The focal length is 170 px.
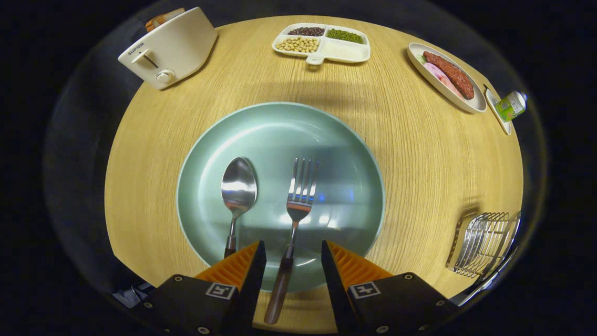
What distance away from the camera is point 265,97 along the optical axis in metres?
0.21

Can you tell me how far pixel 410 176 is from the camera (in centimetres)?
17.6

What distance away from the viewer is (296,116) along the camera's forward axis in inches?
6.70

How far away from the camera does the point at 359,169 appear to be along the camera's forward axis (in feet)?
0.53

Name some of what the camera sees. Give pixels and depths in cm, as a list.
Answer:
- green plate (342, 136): 16.3 cm

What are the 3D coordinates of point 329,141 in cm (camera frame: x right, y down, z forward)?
(3.1, -3.1, 17.2)

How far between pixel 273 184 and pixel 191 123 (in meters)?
0.16

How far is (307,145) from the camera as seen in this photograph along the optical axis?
0.580 feet

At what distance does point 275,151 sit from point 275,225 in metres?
0.09

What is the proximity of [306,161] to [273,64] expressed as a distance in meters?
0.19

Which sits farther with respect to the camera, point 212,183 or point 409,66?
point 409,66

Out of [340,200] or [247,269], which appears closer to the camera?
[247,269]

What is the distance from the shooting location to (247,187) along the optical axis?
16.7 centimetres

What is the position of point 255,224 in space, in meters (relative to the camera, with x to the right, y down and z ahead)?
(-0.045, 0.068, 0.167)

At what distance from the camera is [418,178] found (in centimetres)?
17.4

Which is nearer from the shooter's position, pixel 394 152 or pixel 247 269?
pixel 247 269

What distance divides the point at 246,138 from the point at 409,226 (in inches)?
8.77

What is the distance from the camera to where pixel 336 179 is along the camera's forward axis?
169 mm
